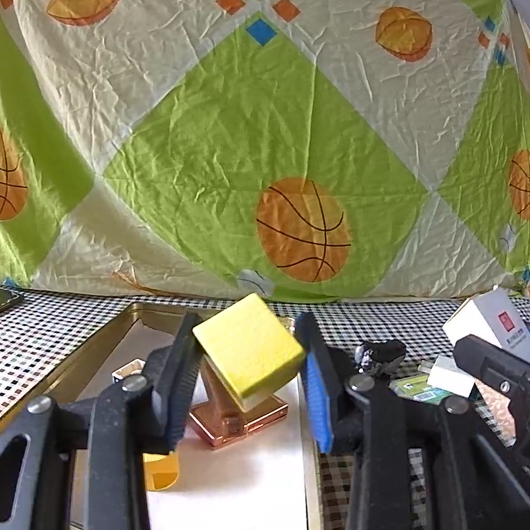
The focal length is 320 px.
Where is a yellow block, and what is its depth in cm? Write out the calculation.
Position in the image: (249, 349)
Edge pixels: (215, 373), (287, 325)
Size in the image = sqrt((287 - 215)^2 + (373 - 325)^2) = 87 px
Real size ≈ 2.7 cm
Distance = focal length * real size / size in the image = 320 * 2.7 / 87 = 9.9 cm
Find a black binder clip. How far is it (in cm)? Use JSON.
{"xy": [380, 355], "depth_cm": 29.1}
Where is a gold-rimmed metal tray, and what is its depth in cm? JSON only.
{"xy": [83, 355], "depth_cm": 25.2}
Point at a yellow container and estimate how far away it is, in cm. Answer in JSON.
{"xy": [162, 470], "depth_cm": 16.0}
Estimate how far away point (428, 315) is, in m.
0.48
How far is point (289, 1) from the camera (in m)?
0.41
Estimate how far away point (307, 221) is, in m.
0.48
